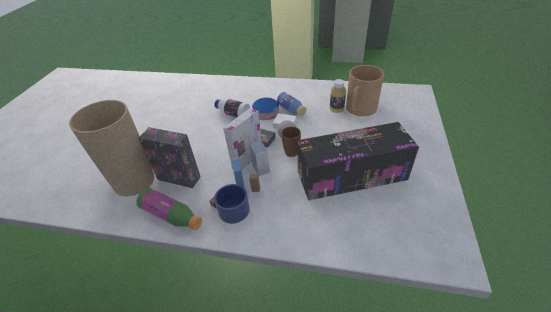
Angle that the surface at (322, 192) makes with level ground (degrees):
90 degrees
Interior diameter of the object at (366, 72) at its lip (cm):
9.2 cm
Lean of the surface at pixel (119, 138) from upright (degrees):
1 degree
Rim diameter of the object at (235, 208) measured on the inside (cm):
6.6 cm
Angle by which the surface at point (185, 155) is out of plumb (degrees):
0 degrees
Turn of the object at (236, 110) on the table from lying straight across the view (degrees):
28 degrees
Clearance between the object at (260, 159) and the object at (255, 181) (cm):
3.9 cm
